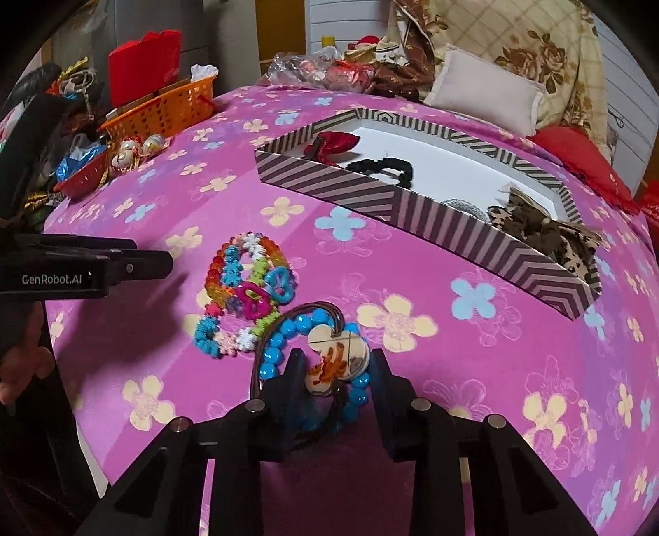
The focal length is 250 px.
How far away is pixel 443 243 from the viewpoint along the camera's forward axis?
0.574 feet

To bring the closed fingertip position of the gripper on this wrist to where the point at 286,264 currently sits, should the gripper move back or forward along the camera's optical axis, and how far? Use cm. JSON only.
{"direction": "forward", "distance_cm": 3.5}

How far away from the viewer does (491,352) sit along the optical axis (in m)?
0.13

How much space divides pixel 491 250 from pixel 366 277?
0.303ft

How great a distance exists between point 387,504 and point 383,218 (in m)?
0.19

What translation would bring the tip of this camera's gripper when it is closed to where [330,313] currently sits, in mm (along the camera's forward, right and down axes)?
(8, -2, -26)

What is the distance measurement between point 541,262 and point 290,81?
3.189ft

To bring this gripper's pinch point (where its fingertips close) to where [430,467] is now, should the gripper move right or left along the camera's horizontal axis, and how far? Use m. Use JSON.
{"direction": "right", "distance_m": 0.023}

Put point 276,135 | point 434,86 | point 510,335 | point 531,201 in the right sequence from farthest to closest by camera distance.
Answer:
point 434,86 → point 276,135 → point 531,201 → point 510,335

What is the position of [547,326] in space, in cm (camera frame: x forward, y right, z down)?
(13.6, 15.9, 2.5)

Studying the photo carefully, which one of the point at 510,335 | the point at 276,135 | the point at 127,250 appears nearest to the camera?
the point at 127,250

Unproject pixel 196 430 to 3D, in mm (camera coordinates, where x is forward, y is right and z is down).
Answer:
(65, -44, 44)

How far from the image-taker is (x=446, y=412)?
0.07m

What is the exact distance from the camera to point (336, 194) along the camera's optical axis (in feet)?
0.66

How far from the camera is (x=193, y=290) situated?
0.522ft

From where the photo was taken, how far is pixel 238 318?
14.5cm

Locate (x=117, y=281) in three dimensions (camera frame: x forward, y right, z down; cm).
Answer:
(10.4, -11.9, -0.6)

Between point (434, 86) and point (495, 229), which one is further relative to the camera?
point (434, 86)

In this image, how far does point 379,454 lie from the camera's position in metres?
0.10

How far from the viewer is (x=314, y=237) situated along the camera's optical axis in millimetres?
187

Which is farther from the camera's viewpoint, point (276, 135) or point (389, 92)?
point (389, 92)

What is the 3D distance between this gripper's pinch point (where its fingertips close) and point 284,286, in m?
0.05

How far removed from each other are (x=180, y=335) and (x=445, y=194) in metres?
0.26

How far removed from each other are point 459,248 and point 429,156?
0.616 ft

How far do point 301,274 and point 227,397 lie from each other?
0.292 feet

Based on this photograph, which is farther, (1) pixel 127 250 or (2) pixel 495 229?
(2) pixel 495 229

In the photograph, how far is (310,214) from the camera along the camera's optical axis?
0.20m
